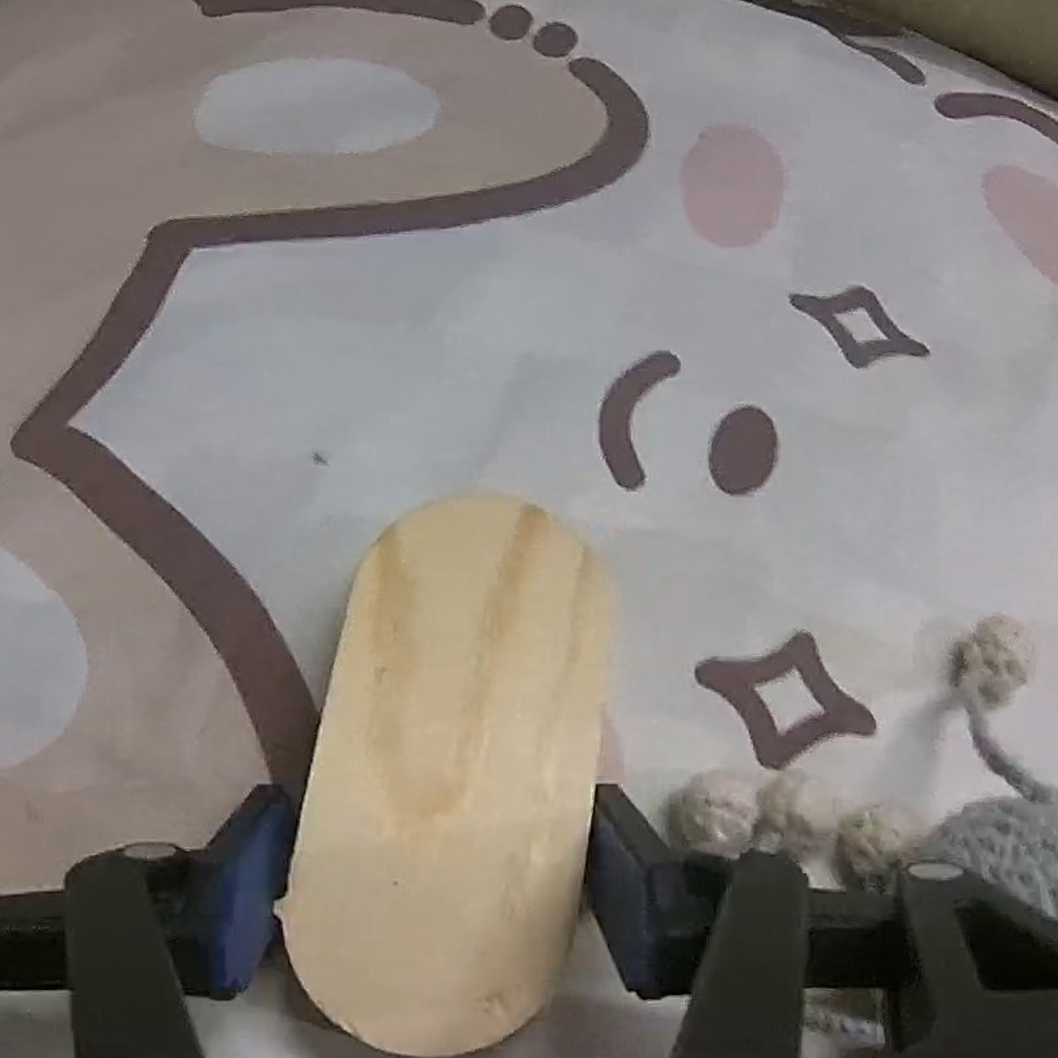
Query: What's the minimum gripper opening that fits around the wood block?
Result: About 3.8 cm.
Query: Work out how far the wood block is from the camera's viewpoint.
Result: About 12.2 cm.
